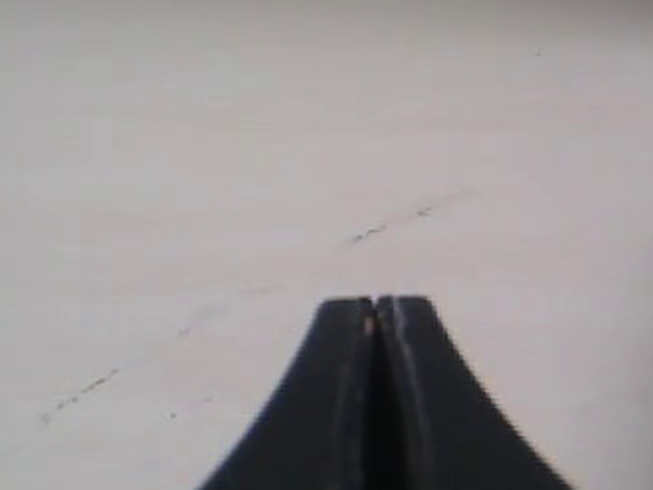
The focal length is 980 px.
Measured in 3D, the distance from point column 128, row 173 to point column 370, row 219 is 109 mm.
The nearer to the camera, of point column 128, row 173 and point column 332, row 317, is point column 332, row 317.
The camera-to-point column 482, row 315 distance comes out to 353 mm.
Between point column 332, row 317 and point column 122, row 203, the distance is 313 mm.
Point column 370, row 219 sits 393 mm from the camera.
